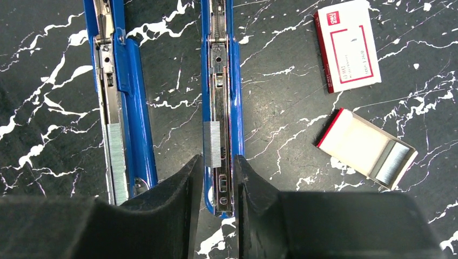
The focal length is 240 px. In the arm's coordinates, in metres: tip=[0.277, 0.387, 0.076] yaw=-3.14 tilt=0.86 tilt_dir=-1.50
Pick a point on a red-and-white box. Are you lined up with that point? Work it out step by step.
Red-and-white box: at (342, 19)
Spot straight below the gripper: (221, 154)
Error right in the image ≈ 0.097 m
Error up in the image ≈ 0.108 m
Image right, in the arm's axes = (cos(yaw), sin(yaw)) = (cos(-3.14), sin(-3.14)) = (-1.000, -0.002)
Image up, in the arm's axes = (-sin(yaw), cos(yaw)) = (0.002, -1.000)
Move = error right × image right + error up × image up = 0.097 × (-1.000, -0.002) + 0.108 × (0.002, -1.000) = (-0.097, -0.108) m
Goal = tip + move = (0.277, 0.387) + (-0.097, -0.108) = (0.180, 0.279) m
Distance to move = √((-0.097)² + (-0.108)²) = 0.145 m
Lined up (within 0.02 m)? 0.145 ≥ 0.02, so no
